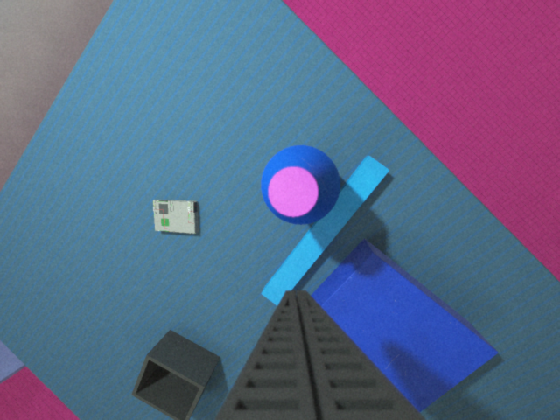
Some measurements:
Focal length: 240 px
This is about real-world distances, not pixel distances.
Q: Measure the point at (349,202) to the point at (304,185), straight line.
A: 15.7 cm
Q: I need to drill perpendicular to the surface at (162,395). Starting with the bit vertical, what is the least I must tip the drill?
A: 90 deg
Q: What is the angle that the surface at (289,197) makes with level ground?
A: 0 deg
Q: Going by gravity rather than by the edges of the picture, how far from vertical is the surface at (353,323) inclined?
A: 90 deg
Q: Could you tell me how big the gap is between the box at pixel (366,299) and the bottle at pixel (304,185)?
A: 7.3 cm
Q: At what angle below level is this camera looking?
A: 76 deg
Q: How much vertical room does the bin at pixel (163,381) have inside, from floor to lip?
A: 4.8 cm
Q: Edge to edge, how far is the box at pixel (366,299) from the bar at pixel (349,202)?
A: 2.9 cm
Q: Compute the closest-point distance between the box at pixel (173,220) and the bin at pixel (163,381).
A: 16.5 cm
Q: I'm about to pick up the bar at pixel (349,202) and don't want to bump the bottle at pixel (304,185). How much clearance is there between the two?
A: 0.9 cm
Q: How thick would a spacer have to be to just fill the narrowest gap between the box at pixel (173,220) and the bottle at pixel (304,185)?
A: 12.3 cm
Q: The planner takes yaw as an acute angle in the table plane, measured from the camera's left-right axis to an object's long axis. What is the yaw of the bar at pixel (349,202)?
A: 55 deg
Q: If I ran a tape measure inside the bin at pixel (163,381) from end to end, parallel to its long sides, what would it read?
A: 8.1 cm
